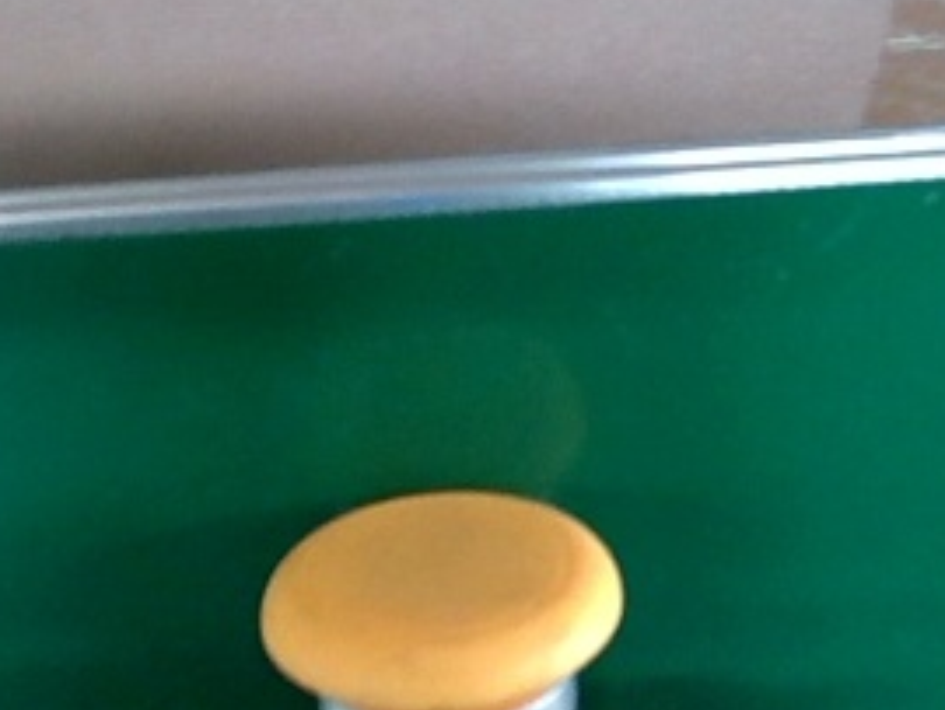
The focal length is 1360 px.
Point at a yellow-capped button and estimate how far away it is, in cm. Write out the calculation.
Pixel: (428, 613)
Opposite edges: (264, 625), (620, 600)
Apparent size = √((620 - 264)² + (625 - 600)²) = 357 px
True size ≈ 3.9 cm
Distance = focal length · true size / apparent size = 1360 · 3.9 / 357 = 14.9 cm
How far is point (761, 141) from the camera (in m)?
0.223
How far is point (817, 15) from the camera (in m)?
0.218
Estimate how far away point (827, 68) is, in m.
0.220
